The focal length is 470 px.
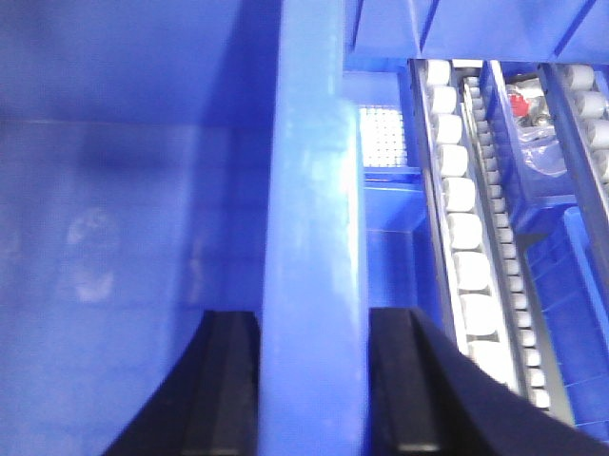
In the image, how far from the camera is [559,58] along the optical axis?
474mm

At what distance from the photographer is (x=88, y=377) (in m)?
0.249

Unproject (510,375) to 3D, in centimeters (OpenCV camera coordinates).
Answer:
(15.1, 11.9, 34.6)

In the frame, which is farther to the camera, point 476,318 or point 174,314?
point 476,318

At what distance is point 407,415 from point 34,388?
237 mm

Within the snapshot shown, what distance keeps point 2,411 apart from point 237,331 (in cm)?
18.3

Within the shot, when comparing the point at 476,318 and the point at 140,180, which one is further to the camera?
the point at 476,318

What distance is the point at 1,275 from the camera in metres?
0.248

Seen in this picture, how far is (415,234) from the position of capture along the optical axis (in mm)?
930

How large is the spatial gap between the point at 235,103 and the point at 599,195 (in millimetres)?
347

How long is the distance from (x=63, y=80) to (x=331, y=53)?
18.7cm

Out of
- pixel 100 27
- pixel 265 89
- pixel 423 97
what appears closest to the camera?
pixel 100 27

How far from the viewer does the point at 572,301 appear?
79.8 cm

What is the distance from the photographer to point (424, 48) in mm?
475

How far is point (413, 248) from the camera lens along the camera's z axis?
3.032 feet

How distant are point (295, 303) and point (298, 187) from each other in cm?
2.8

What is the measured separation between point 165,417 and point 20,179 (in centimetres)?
28.2

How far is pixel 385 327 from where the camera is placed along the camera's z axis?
0.102 meters

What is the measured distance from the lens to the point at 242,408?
85mm

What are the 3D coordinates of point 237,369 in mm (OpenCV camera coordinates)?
(-13, 31, 92)

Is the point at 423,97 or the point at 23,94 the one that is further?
the point at 423,97

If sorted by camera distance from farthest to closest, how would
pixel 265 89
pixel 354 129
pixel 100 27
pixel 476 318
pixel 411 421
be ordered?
pixel 476 318
pixel 265 89
pixel 100 27
pixel 354 129
pixel 411 421

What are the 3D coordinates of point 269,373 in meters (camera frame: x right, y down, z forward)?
(-0.007, 0.032, 0.093)
